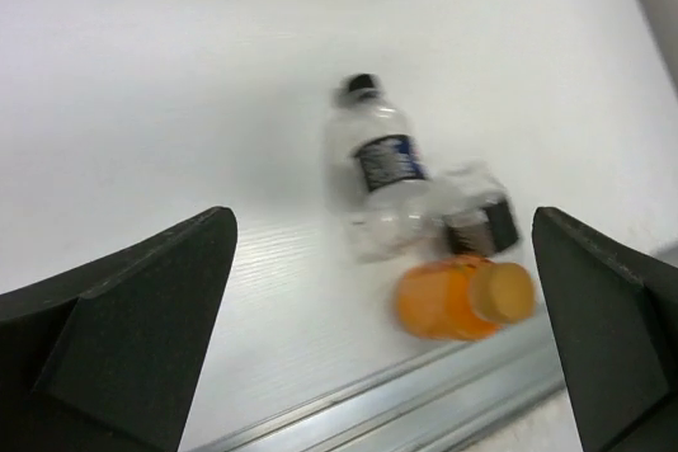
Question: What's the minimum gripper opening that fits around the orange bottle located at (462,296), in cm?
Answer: Just about 5.8cm.

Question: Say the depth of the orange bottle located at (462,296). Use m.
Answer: It's 0.340m away.

